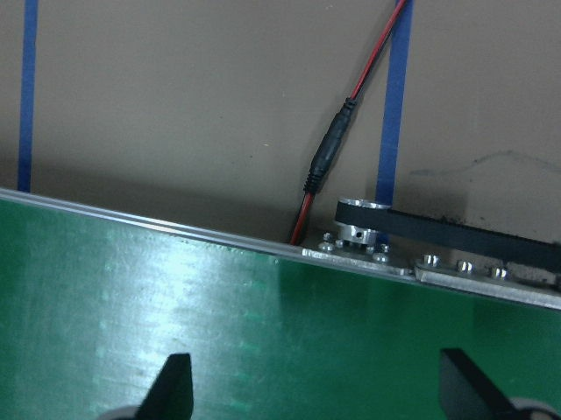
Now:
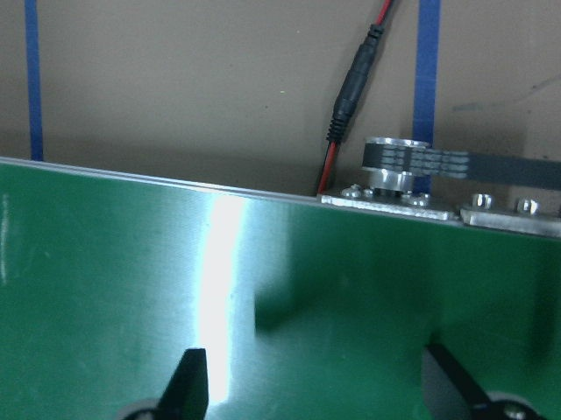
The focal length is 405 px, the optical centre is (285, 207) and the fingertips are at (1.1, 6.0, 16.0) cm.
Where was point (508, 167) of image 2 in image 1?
[452, 234]
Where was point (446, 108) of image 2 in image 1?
[405, 171]
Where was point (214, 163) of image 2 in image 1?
[200, 202]
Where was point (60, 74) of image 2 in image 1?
[55, 109]
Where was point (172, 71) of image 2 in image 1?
[165, 116]
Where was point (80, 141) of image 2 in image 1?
[69, 171]
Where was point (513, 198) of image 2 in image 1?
[454, 258]
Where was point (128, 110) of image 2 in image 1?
[120, 147]
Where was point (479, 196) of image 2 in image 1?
[429, 256]
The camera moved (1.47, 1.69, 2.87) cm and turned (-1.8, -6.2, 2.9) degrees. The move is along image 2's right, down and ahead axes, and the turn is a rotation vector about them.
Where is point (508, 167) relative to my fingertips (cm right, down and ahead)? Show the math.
Match in image 1: (452, 234)
Lens distortion: small
Corrected for the turn = (452, 234) rotated by (1.8, 6.2, -2.9) degrees = (507, 212)
Shift in y = 212 - 167 = 45 px
Pixels from centre = 212 - 207 = 5 px
Depth = (focal length * move down - pixels from centre * move ahead) / shift = (405 * 1.69 - 5 * 2.87) / 45 = (684.45 - 14.35) / 45 = 670.1 / 45 = 14.9 cm
Right of the camera = (x - centre x) * depth / focal length = (508 - 285) * 14.9 / 405 = 8.2 cm
Down from the camera = (y - centre y) * depth / focal length = (167 - 207) * 14.9 / 405 = -1.5 cm
Offset = (right, down, depth) - fingertips = (8.2, -1.5, 14.9) - (1.1, 6.0, 16.0) = (7.1, -7.5, -1.1) cm
Between the fingers? no
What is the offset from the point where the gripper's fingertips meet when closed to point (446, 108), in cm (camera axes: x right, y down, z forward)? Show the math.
Match in image 1: (405, 171)
Lens distortion: small
Corrected for the turn = (405, 171) rotated by (1.8, 6.2, -2.9) degrees = (453, 149)
Shift in y = 149 - 108 = 41 px
Pixels from centre = 149 - 207 = -58 px
Depth = (focal length * move down - pixels from centre * move ahead) / shift = (405 * 1.69 - (-58) * 2.87) / 41 = (684.45 - (-166.46)) / 41 = 850.91 / 41 = 20.8 cm
Right of the camera = (x - centre x) * depth / focal length = (446 - 285) * 20.8 / 405 = 8.3 cm
Down from the camera = (y - centre y) * depth / focal length = (108 - 207) * 20.8 / 405 = -5.1 cm
Offset = (right, down, depth) - fingertips = (8.3, -5.1, 20.8) - (1.1, 6.0, 16.0) = (7.2, -11.1, 4.8) cm
Between the fingers? no
